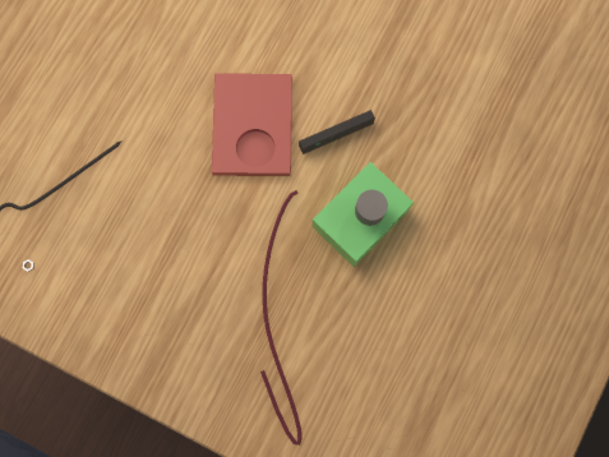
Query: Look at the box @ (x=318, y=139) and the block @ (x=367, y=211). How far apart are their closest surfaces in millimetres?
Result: ~41 millimeters
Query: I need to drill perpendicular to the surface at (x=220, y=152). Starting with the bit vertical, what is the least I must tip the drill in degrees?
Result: ~0 deg
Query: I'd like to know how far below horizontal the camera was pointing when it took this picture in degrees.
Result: ~80 deg
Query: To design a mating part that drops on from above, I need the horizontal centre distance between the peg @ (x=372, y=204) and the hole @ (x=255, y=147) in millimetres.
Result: ~126 millimeters
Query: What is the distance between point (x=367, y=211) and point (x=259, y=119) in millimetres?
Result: ~151 millimeters
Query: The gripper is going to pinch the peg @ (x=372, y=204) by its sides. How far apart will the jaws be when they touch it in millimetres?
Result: ~28 millimeters
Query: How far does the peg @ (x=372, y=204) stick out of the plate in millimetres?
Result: ~27 millimeters
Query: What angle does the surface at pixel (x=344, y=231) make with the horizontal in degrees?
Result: ~0 deg
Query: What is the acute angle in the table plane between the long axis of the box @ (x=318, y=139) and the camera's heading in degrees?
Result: ~66 deg
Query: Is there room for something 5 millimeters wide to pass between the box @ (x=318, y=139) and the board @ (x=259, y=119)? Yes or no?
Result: Yes
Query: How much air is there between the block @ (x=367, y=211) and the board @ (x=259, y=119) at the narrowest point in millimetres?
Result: ~50 millimeters
